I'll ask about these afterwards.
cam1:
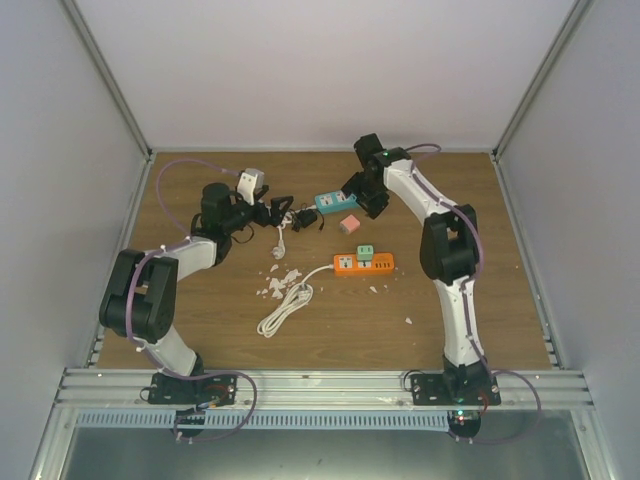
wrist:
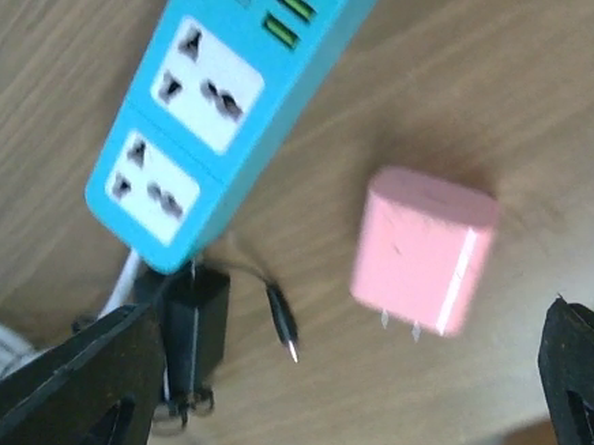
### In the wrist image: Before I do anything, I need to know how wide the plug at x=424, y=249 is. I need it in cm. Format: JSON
{"estimate_cm": 4.0}

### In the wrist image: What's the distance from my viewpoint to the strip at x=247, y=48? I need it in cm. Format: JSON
{"estimate_cm": 16.2}

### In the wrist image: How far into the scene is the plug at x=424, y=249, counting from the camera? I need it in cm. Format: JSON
{"estimate_cm": 16.7}

